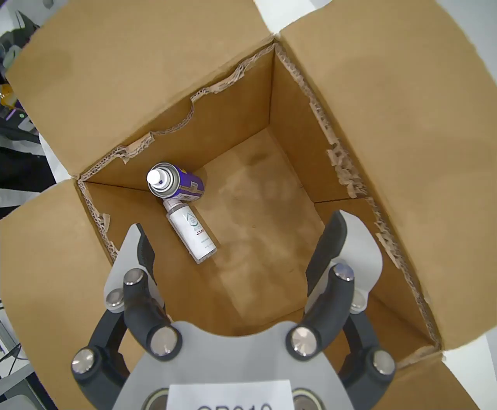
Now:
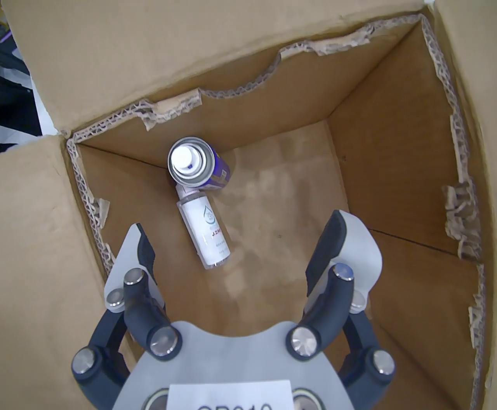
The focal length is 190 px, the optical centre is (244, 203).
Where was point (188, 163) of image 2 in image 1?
[158, 180]
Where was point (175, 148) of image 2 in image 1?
[149, 172]
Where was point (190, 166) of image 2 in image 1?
[160, 182]
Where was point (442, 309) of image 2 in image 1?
hidden
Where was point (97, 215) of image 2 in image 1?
[102, 224]
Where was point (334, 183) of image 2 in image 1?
[286, 174]
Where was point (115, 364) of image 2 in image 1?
on the gripper
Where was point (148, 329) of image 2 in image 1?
on the gripper
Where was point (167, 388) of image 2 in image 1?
on the gripper
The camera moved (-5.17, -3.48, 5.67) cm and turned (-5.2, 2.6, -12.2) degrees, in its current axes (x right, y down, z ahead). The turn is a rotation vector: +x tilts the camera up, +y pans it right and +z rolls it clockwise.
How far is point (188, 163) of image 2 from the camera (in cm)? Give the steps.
Same point in image 1: (158, 180)
Lens distortion: small
Without the rotation = (158, 180) rotated by (5.2, -2.6, 12.2) degrees = (155, 142)
Shift in x = 155 - 188 = -33 px
Pixels from centre = 155 - 244 = -89 px
Depth = (focal length * move right - pixels from centre * move ahead) / shift = (190 * (-5.17) - (-89) * 5.67) / (-33) = (-982.3 - (-504.63)) / (-33) = -477.67 / (-33) = 14.5 cm
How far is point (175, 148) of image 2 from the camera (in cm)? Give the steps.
Same point in image 1: (149, 172)
Lens distortion: small
Without the rotation = (149, 172) rotated by (5.2, -2.6, 12.2) degrees = (147, 132)
Shift in x = 147 - 175 = -28 px
Pixels from centre = 147 - 244 = -97 px
Depth = (focal length * move right - pixels from centre * move ahead) / shift = (190 * (-5.17) - (-97) * 5.67) / (-28) = (-982.3 - (-549.99)) / (-28) = -432.31 / (-28) = 15.4 cm
